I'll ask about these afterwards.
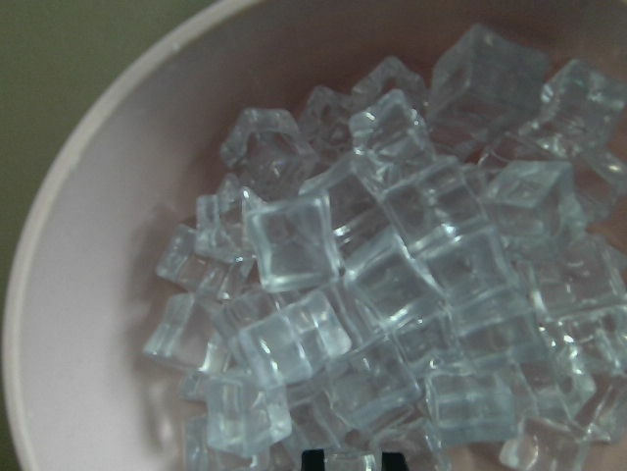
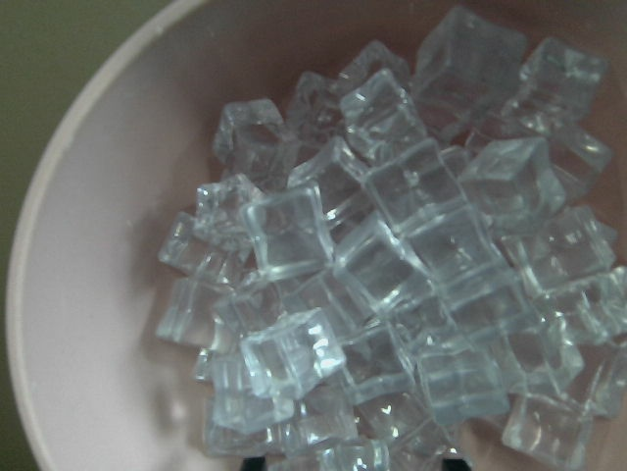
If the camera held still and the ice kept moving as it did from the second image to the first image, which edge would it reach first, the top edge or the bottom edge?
the bottom edge

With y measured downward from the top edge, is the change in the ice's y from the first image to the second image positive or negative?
negative

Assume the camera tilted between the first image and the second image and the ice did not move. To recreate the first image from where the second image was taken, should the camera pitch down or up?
up

